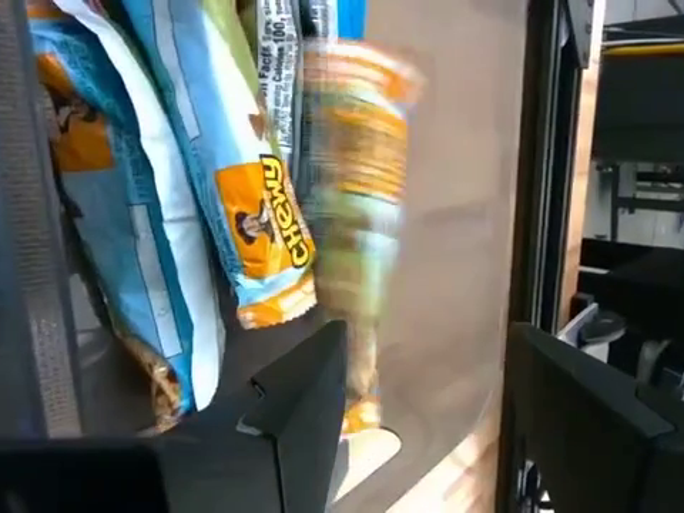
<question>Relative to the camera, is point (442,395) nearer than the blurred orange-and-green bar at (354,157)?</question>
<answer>no</answer>
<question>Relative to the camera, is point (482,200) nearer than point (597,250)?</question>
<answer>yes</answer>
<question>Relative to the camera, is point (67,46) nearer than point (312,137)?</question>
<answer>yes</answer>
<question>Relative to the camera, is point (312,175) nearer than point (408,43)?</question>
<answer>yes</answer>
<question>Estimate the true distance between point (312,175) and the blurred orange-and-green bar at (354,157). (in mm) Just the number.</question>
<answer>15</answer>
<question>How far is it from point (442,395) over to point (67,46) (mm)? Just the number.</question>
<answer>286</answer>
